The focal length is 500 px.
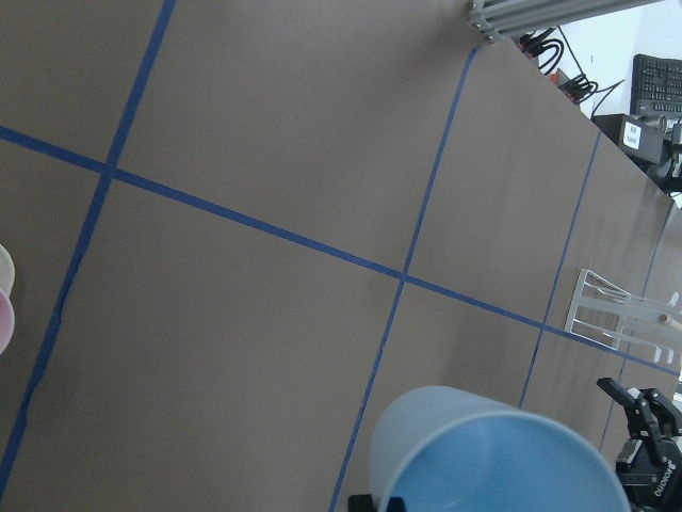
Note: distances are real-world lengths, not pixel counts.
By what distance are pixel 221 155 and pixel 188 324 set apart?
0.182m

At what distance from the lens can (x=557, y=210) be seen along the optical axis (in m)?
0.944

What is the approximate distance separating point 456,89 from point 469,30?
0.086 metres

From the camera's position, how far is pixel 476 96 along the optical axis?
2.464ft

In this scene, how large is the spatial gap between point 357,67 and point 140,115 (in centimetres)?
27.2

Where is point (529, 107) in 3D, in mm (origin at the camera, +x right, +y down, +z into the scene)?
(317, -256, 837)

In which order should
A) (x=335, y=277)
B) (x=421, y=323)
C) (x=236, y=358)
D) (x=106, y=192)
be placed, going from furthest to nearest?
(x=421, y=323) > (x=335, y=277) > (x=236, y=358) > (x=106, y=192)

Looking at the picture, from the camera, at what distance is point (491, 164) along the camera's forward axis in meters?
0.799

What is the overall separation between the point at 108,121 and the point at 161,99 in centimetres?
5.4

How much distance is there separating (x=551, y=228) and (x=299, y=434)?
612mm

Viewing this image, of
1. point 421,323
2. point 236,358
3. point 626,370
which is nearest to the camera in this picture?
point 236,358

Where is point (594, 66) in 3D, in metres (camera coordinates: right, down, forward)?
(0.581, -0.442, 1.136)

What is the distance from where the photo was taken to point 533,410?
3.296ft

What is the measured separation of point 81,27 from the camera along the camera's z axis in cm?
42.4

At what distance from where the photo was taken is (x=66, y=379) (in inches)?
18.13

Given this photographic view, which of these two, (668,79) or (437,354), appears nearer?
(437,354)

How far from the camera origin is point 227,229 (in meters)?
0.536

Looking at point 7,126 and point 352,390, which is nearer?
point 7,126

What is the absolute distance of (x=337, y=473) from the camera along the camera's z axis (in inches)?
27.28

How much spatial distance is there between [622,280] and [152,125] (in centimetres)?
111.4

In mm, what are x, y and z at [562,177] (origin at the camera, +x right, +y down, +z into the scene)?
(417, -154, 936)

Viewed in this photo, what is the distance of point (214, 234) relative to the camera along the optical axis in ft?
1.732

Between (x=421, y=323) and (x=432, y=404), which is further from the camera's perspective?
(x=421, y=323)
